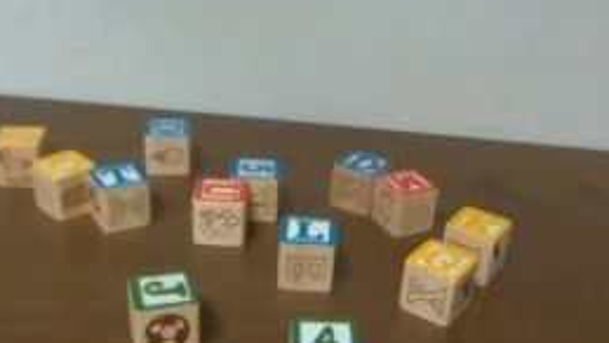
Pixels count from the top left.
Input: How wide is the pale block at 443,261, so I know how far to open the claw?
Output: 0.037 metres.
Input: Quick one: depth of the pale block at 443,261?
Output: 0.397 metres.
